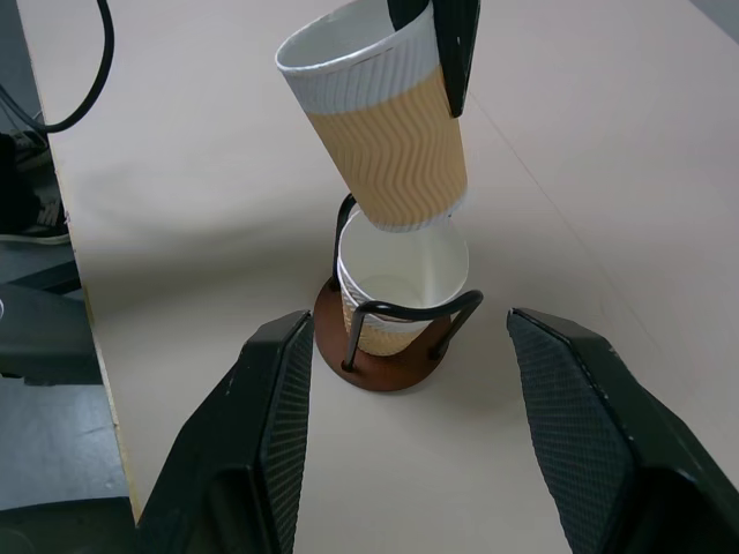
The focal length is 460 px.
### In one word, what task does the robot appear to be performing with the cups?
Stacking

### What's the camera's distance to the tan paper cup @ (381, 128)? Answer in meters. Digits only.
0.167

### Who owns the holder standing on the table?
The photo cannot show that.

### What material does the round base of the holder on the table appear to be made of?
The round base appears to be made of wood.

### The spot at (231, 369) is it farther from camera than the spot at (344, 251)? Reply YES or NO.
NO

### Give me the range from the camera to the spot at (365, 412). Answer in meters. Digits only.
0.312

